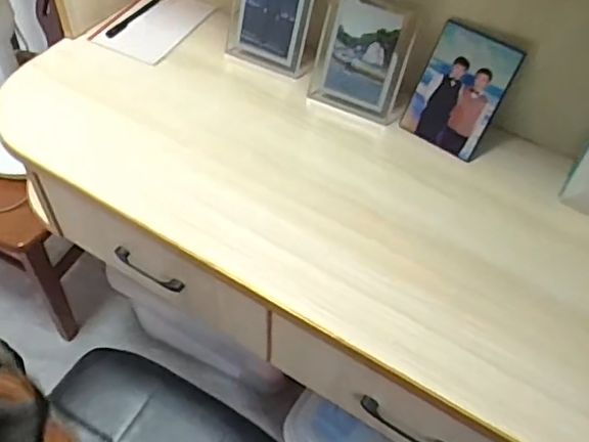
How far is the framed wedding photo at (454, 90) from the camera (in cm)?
91.3
